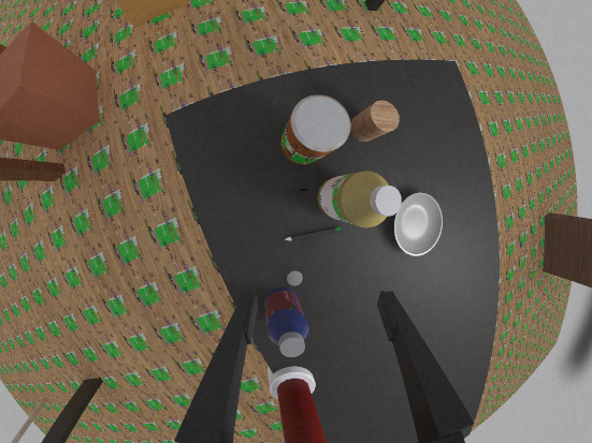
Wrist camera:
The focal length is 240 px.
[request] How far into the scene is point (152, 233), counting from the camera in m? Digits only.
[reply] 1.115
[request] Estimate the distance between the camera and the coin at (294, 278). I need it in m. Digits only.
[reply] 0.376
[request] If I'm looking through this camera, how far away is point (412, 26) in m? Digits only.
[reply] 1.198
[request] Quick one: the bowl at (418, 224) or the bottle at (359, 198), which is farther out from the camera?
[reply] bowl
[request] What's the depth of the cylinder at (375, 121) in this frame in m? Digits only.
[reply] 0.291
